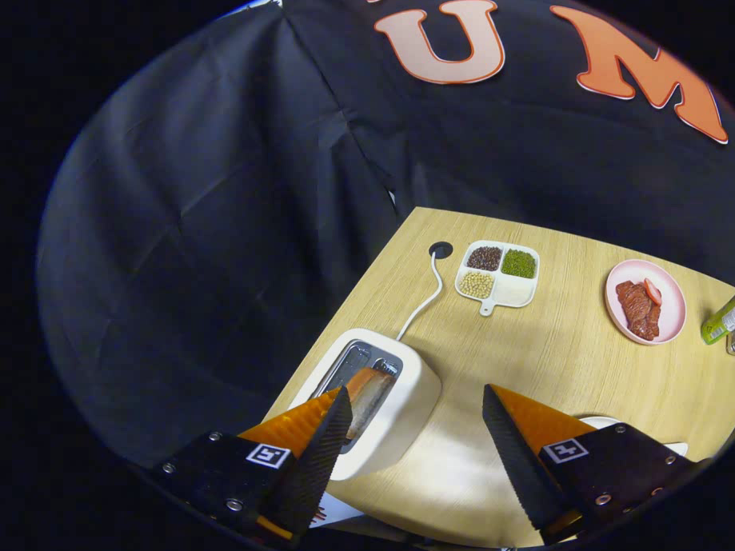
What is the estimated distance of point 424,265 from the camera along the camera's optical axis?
21.82 inches

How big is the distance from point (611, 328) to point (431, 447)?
0.377 m

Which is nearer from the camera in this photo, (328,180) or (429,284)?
(429,284)

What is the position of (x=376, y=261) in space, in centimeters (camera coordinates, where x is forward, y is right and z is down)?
(62.2, 2.0, -3.9)

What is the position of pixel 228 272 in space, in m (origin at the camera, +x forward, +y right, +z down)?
(0.692, -0.410, -0.014)

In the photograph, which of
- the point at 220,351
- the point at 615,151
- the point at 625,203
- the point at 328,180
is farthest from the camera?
the point at 328,180

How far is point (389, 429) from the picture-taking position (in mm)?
214

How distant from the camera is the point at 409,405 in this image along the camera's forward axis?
0.796 feet

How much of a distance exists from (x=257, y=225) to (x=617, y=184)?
938mm

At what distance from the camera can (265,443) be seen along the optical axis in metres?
0.079

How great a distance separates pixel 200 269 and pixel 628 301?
0.981m

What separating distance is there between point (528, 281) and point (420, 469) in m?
0.412

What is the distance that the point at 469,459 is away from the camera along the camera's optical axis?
0.870ft

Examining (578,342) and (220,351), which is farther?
(220,351)

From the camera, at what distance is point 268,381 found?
809 mm

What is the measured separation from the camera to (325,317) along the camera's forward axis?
988 mm

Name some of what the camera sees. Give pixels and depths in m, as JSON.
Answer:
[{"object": "counter", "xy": [577, 361], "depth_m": 0.290}]

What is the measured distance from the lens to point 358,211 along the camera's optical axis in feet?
2.939
